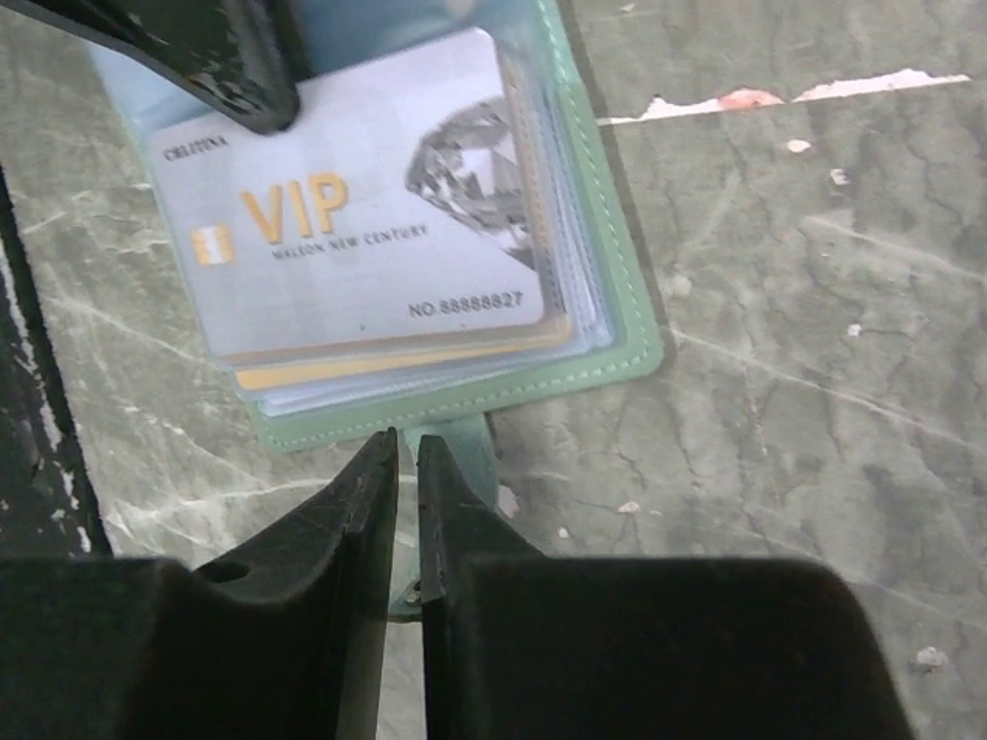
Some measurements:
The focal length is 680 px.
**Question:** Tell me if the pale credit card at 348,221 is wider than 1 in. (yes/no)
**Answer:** Yes.

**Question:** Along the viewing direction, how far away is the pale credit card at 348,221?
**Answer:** Approx. 13.9 cm.

